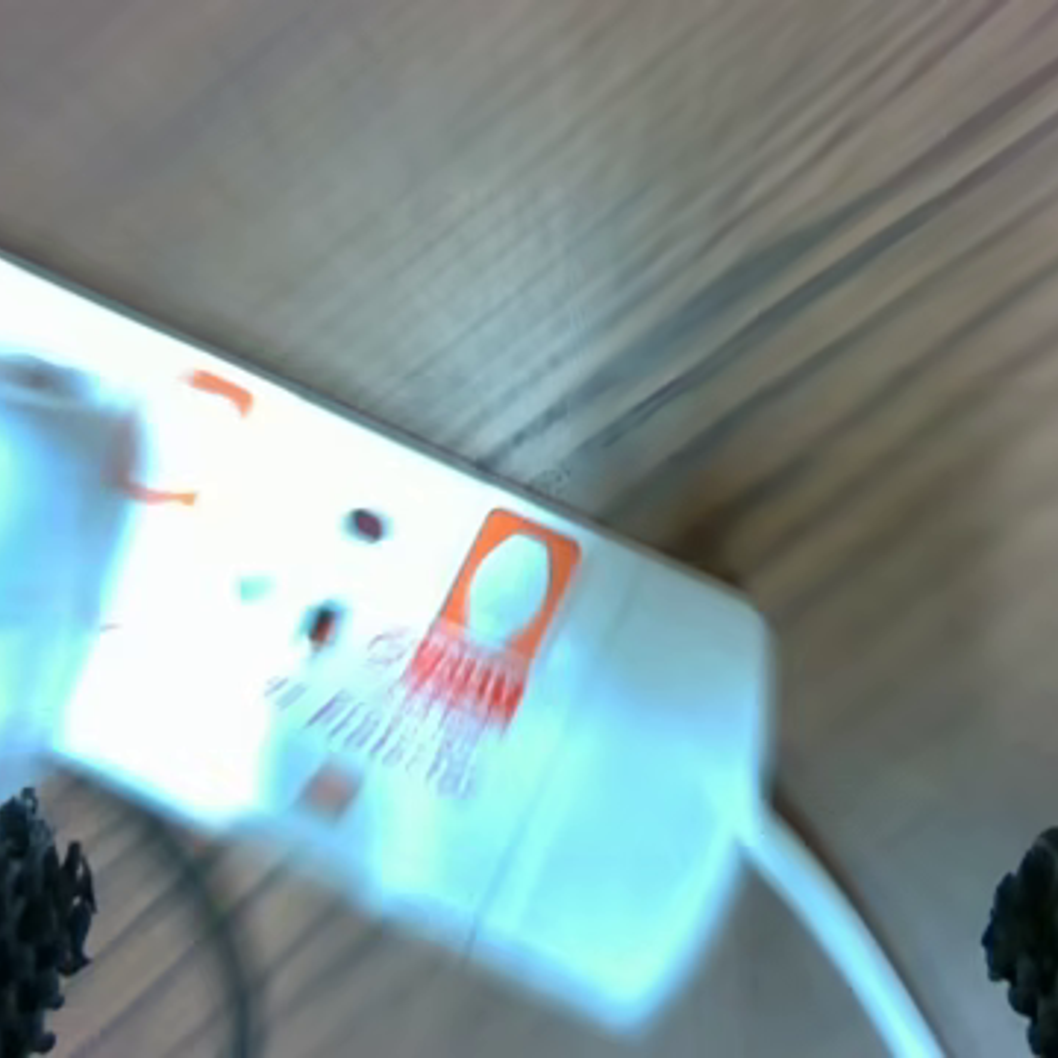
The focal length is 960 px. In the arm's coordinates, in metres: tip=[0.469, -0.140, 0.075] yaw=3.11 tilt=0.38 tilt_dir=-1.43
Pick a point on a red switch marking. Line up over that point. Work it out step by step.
Red switch marking: pixel (498, 612)
Going straight down, the gripper lands at: (588, 723)
Offset right in the picture ≈ -0.015 m
Offset up in the picture ≈ 0.018 m
Picture right, in the arm's axes = (cos(yaw), sin(yaw)) = (cos(3.11), sin(3.11)) = (-1.000, 0.032)
Picture up, in the arm's axes = (-sin(yaw), cos(yaw)) = (-0.032, -1.000)
Move = offset right · picture right + offset up · picture up = -0.015 · (-1.000, 0.032) + 0.018 · (-0.032, -1.000) = (0.014, -0.018) m
Goal = tip + move = (0.469, -0.140) + (0.014, -0.018) = (0.483, -0.158) m
Length of the move = √(0.014² + (-0.018)²) = 0.023 m
Lined up before the move (within 0.02 m)? 0.023 ≥ 0.02, so no
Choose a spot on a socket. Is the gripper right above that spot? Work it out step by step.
Socket: pixel (265, 636)
Going straight down, the gripper lands at: (588, 723)
Offset right in the picture ≈ -0.052 m
Offset up in the picture ≈ 0.013 m
Picture right, in the arm's axes = (cos(yaw), sin(yaw)) = (cos(3.11), sin(3.11)) = (-1.000, 0.032)
Picture up, in the arm's axes = (-sin(yaw), cos(yaw)) = (-0.032, -1.000)
Move = offset right · picture right + offset up · picture up = -0.052 · (-1.000, 0.032) + 0.013 · (-0.032, -1.000) = (0.052, -0.015) m
Goal = tip + move = (0.469, -0.140) + (0.052, -0.015) = (0.521, -0.155) m
Length of the move = √(0.052² + (-0.015)²) = 0.054 m
Lined up (within 0.02 m)? 0.054 ≥ 0.02, so no
